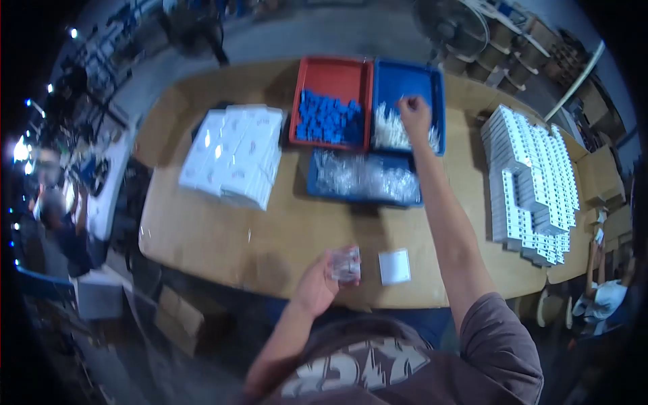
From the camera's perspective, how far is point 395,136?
0.584 meters

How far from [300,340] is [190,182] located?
518 millimetres

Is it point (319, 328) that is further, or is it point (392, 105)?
point (392, 105)

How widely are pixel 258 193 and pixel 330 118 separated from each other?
312 millimetres

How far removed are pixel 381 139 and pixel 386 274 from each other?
39.3cm

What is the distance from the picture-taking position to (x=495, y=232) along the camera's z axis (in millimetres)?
542

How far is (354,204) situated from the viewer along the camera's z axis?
1.942 feet

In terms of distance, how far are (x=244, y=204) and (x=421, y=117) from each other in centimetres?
56.6

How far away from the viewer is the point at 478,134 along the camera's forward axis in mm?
652

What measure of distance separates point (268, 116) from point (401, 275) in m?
0.596

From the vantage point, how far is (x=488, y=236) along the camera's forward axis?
56.2cm

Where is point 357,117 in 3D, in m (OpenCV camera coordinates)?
(0.087, -0.284, 0.604)

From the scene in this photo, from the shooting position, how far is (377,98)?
0.584m

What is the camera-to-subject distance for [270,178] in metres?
0.618

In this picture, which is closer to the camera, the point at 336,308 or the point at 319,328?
the point at 319,328

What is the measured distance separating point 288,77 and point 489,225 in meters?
0.950

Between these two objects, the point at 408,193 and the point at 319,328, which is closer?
the point at 319,328

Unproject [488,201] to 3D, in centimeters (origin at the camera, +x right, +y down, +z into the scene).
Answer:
(57.2, -2.5, 58.9)

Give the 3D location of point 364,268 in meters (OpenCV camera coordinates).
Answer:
(0.099, 0.170, 0.564)

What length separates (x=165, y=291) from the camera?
36.30 inches

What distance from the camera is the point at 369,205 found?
0.589 m
